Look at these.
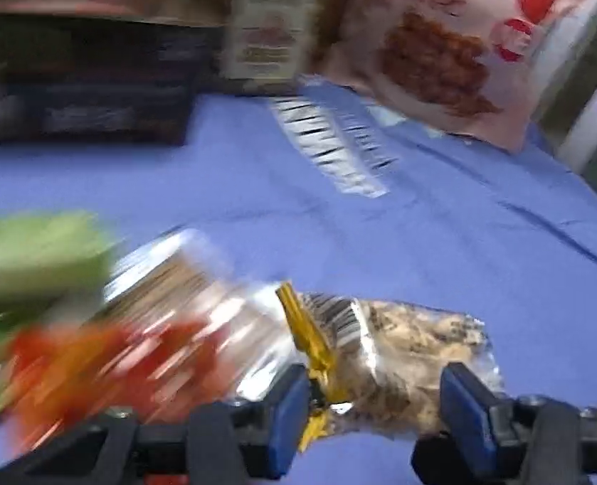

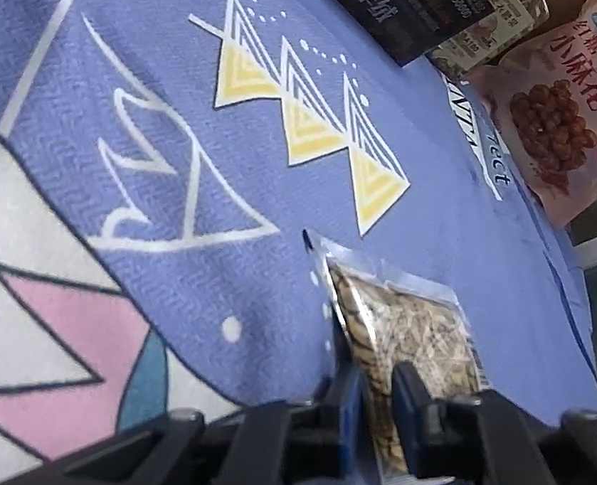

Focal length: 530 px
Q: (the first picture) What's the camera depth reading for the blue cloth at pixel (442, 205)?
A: Roughly 385 mm.
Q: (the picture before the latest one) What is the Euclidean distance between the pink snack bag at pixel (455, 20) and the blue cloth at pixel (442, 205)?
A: Estimated: 195 mm.
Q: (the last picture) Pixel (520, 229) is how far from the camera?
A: It's about 429 mm away.
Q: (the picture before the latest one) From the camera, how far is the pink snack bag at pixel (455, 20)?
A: 449 mm, roughly.
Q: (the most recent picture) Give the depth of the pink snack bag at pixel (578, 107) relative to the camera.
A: That's 507 mm.
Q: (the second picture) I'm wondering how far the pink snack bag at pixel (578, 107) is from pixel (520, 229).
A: 194 mm
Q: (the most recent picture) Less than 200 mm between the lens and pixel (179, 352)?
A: Yes.
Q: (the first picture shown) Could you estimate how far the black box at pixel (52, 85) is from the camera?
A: Roughly 291 mm.
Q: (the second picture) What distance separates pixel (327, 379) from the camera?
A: The camera is 155 mm from pixel (327, 379).
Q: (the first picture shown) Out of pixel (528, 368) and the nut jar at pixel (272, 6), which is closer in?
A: Pixel (528, 368) is in front.
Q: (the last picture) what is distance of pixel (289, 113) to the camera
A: 206 mm from the camera.
